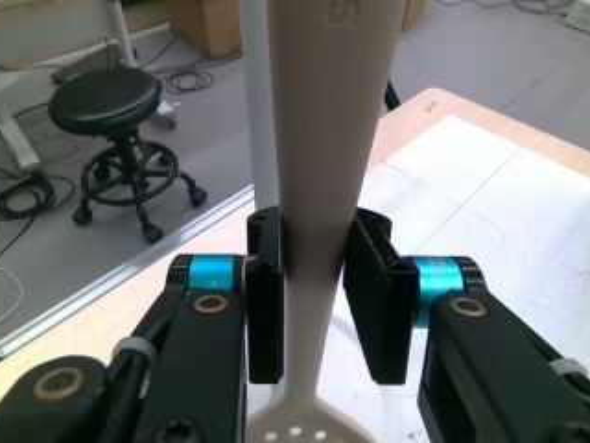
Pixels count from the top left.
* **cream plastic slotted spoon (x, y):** (319, 174)
